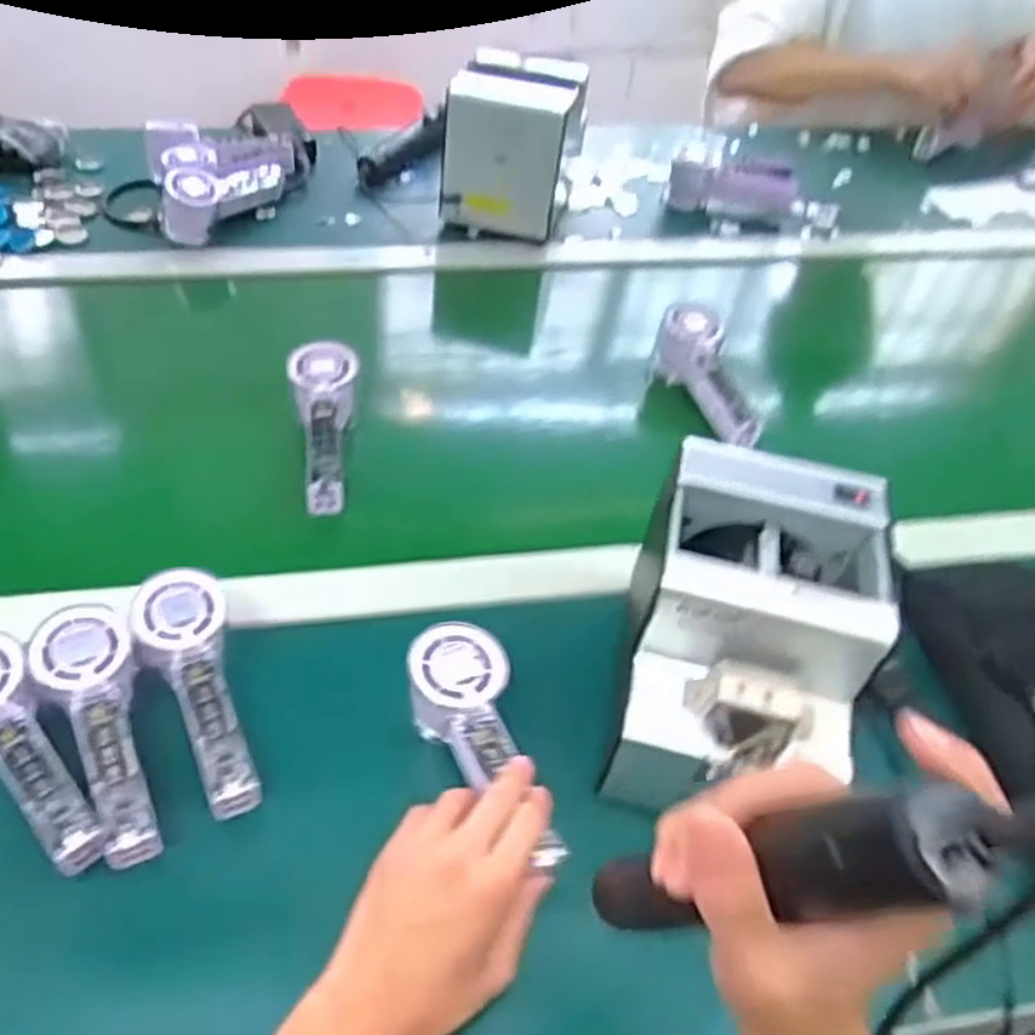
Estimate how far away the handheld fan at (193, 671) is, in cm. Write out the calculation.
Opposite edges: (163, 571), (244, 814)
Real size ≈ 15.3 cm
Size in the image = √((244 − 163)² + (814 − 571)²) = 256 px
Focal length ≈ 890 px
Distance = focal length × real size / size in the image = 890 × 15.3 / 256 = 53.2 cm
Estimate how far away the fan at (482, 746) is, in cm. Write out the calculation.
Opposite edges: (460, 622), (536, 868)
Real size ≈ 15.0 cm
Size in the image = √((536 − 460)² + (868 − 622)²) = 257 px
Distance = focal length × real size / size in the image = 890 × 15.0 / 257 = 51.9 cm
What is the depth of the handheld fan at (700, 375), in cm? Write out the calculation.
Opposite edges: (676, 303), (730, 444)
Real size ≈ 13.5 cm
Size in the image = √((730 − 676)² + (444 − 303)²) = 151 px
Distance = focal length × real size / size in the image = 890 × 13.5 / 151 = 79.6 cm
